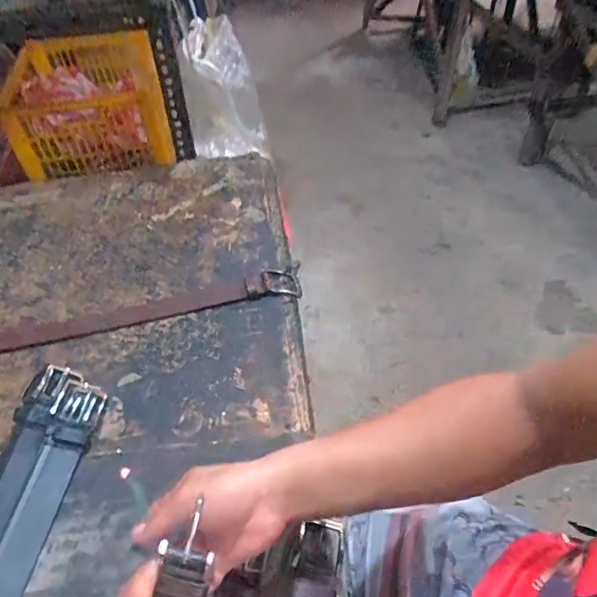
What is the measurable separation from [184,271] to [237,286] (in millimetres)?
99

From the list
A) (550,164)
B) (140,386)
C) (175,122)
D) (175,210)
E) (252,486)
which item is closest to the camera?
(252,486)

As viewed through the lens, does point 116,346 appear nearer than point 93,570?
No

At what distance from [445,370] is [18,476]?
1.31 metres

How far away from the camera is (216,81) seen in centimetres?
94.5

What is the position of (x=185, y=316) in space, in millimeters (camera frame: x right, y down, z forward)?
(-151, 25, 629)

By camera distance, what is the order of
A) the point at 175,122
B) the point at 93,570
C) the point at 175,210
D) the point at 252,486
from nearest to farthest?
the point at 252,486 < the point at 93,570 < the point at 175,210 < the point at 175,122

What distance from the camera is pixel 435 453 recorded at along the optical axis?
1.192 feet

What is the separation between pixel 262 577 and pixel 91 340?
380 mm

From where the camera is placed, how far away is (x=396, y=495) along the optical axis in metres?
0.36

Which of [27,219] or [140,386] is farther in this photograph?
[27,219]

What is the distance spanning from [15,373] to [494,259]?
167.4cm

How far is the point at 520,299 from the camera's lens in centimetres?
164.0

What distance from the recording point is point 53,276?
0.71m

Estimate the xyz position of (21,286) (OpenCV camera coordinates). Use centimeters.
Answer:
(-40.4, -1.6, 70.2)

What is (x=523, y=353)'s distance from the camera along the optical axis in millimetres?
1585

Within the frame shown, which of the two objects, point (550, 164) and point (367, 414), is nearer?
point (367, 414)

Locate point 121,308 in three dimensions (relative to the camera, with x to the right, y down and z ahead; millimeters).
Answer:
(-245, 14, 660)

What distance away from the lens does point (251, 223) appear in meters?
0.76

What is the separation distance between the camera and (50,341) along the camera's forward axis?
2.051 feet

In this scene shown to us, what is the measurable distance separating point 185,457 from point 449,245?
1.52 metres

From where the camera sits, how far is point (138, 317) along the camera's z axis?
645 millimetres

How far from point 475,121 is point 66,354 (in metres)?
2.60
